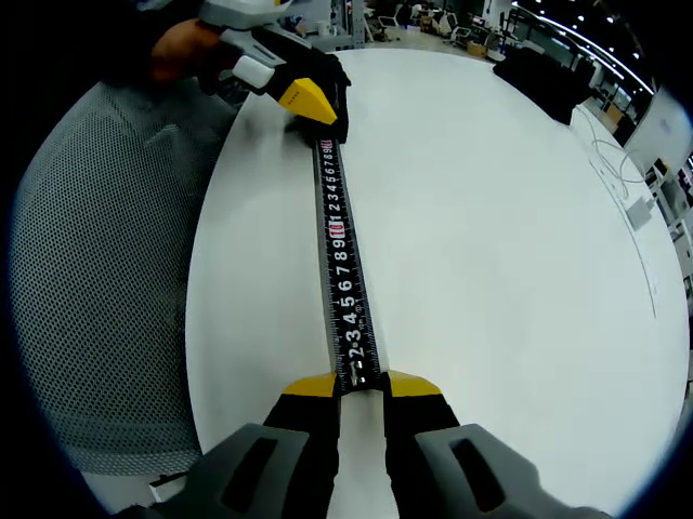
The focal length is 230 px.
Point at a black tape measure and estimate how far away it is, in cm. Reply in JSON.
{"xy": [357, 364], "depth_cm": 11.4}
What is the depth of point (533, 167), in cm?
19.1
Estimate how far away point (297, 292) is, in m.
0.15
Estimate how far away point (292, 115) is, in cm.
23.5
